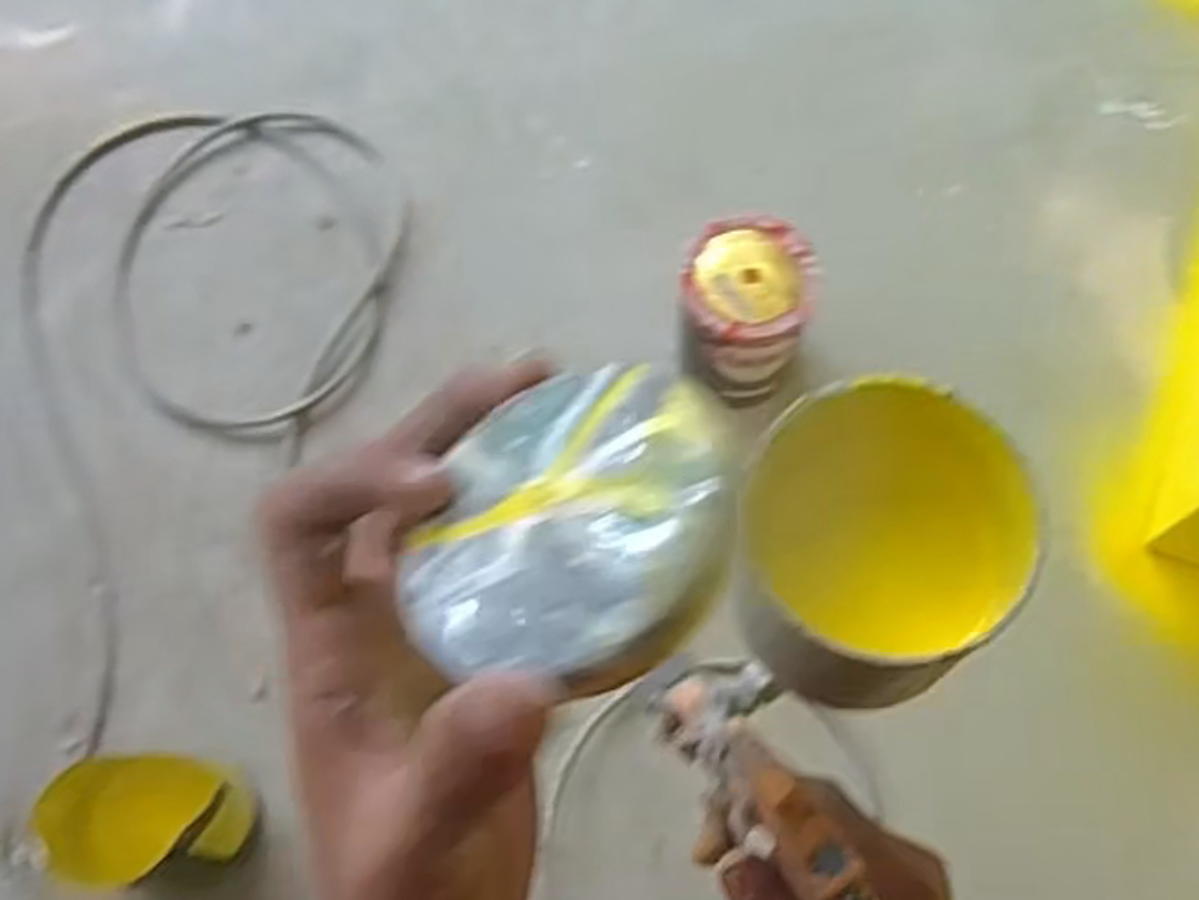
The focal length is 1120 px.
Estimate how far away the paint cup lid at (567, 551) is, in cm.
23.7
